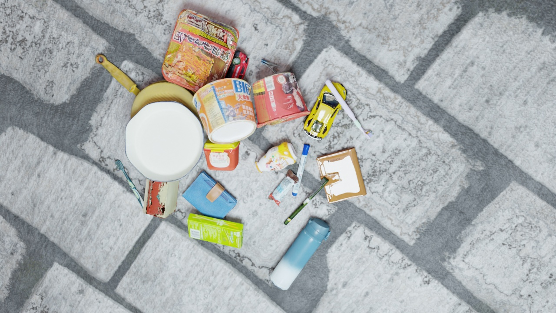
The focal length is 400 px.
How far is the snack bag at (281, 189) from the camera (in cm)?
108.5
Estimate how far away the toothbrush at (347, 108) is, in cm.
99.8
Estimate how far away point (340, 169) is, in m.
1.041
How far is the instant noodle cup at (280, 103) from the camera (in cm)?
99.0
